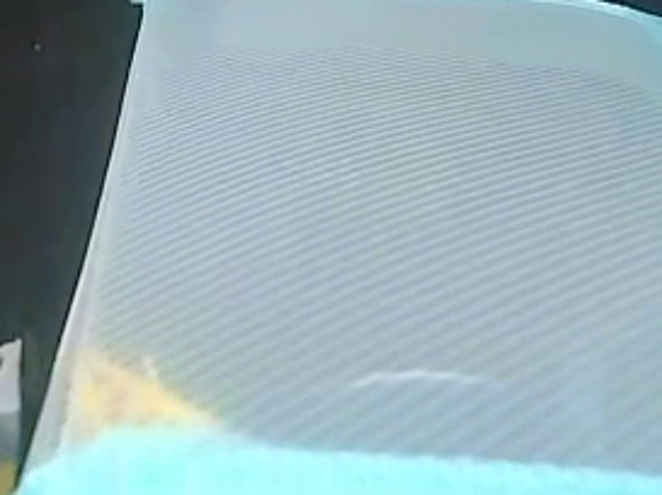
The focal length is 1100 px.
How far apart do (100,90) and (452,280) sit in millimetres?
114

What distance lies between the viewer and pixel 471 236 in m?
0.191

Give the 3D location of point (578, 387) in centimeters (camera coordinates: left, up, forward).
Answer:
(-3.6, -2.0, 17.3)

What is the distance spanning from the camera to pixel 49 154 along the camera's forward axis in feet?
0.844

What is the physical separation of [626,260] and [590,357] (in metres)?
0.023

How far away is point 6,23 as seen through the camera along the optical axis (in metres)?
0.255

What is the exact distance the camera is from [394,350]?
172 millimetres

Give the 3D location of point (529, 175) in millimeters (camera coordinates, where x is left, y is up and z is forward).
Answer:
(-35, 13, 205)

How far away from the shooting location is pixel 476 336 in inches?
6.92

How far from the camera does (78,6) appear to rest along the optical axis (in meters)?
0.257

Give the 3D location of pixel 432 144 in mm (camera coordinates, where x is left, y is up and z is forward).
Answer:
(-19, 19, 209)

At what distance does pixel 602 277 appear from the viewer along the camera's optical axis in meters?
0.188

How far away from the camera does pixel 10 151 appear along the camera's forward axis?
256 mm

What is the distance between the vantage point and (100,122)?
0.851 ft
